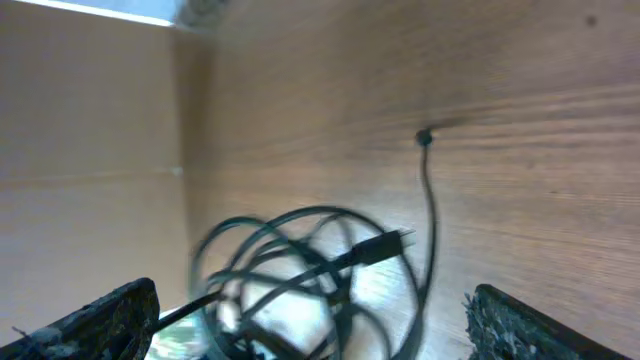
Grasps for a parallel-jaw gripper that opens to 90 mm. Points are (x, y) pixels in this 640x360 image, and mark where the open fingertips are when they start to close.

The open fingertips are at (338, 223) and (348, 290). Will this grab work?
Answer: No

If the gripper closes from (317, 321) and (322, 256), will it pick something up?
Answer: No

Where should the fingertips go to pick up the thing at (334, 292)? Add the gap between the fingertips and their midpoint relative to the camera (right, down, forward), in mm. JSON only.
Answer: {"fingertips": [[333, 311], [341, 242]], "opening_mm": 88, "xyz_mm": [23, 110, 360]}

